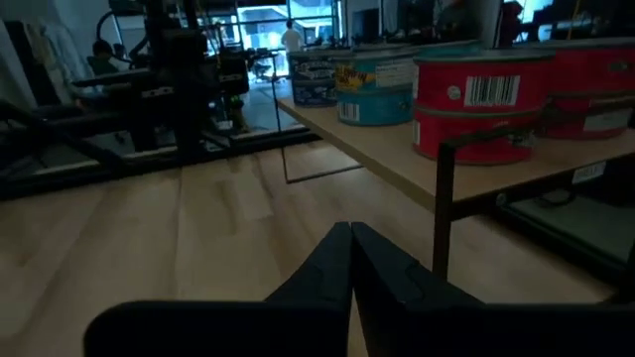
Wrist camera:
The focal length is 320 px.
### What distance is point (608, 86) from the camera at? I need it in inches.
Relative to the camera, point (608, 86) sits at a depth of 8.8 in.

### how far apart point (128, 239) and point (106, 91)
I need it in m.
The distance separating point (128, 239) and point (106, 91) is roughly 0.812 m.

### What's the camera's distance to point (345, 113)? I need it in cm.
The z-distance from the camera to point (345, 113) is 32.9 cm.

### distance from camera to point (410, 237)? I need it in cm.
The camera sees point (410, 237) at a depth of 39.0 cm.

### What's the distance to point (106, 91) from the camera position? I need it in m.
Point (106, 91) has a depth from the camera of 1.031 m.

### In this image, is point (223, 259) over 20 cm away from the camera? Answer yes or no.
yes

